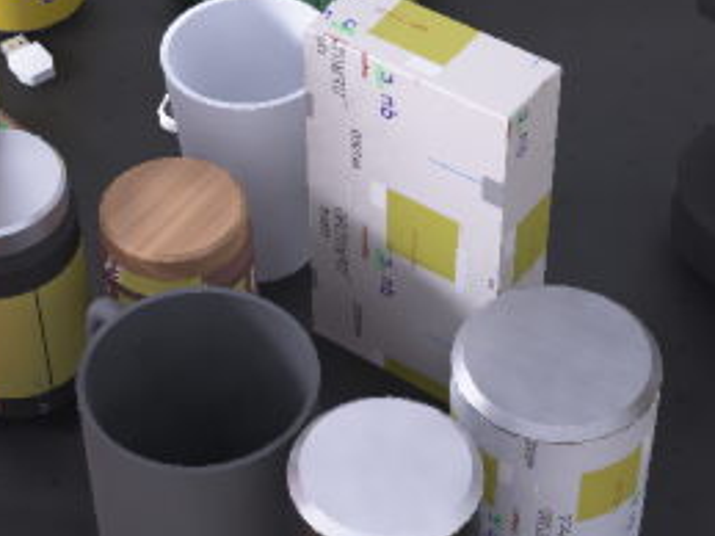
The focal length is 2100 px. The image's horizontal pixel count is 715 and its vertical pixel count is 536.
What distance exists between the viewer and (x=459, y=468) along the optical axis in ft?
2.328

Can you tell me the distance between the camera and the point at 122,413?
81.0 cm

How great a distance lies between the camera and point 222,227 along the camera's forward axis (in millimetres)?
817

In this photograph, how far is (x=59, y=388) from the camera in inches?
34.26

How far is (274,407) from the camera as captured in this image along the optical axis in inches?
32.31

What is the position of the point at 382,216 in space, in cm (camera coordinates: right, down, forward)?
(1.0, -2.0, 83.2)

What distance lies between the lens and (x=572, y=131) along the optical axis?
3.278 ft

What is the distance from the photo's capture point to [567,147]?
991 millimetres

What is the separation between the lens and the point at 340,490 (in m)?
0.703

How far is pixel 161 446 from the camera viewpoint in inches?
33.18
